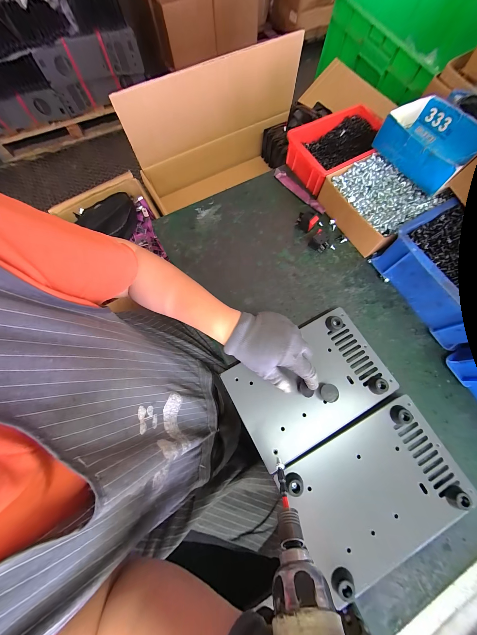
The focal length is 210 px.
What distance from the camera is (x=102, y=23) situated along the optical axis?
1116 millimetres

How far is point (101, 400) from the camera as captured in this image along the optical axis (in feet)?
0.70

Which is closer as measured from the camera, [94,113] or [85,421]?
[85,421]

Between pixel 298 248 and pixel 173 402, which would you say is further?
pixel 298 248

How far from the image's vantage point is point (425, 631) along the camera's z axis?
0.25m

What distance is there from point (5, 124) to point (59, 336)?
208.3 centimetres

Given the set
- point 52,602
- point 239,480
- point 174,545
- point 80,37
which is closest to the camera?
point 52,602

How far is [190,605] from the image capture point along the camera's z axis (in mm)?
180

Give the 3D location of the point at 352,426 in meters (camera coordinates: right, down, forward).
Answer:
(0.162, 0.155, 0.300)

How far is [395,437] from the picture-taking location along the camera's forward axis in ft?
0.98

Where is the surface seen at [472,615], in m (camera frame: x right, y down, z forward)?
(0.281, 0.359, 0.254)

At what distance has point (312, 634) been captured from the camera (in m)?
0.12

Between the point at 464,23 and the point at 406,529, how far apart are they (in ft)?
5.57

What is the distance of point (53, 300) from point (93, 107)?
1992 mm

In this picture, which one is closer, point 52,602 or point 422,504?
point 52,602

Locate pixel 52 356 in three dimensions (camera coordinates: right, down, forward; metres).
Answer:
(-0.154, 0.033, 0.175)

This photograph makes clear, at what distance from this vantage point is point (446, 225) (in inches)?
13.16

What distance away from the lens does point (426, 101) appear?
1.225 feet

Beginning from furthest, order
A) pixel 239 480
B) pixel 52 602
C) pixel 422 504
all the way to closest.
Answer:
pixel 239 480
pixel 422 504
pixel 52 602

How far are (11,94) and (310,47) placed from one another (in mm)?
2161

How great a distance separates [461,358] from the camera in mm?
323

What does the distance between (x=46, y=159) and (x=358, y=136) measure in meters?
2.00

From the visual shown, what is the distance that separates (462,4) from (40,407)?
1706 millimetres
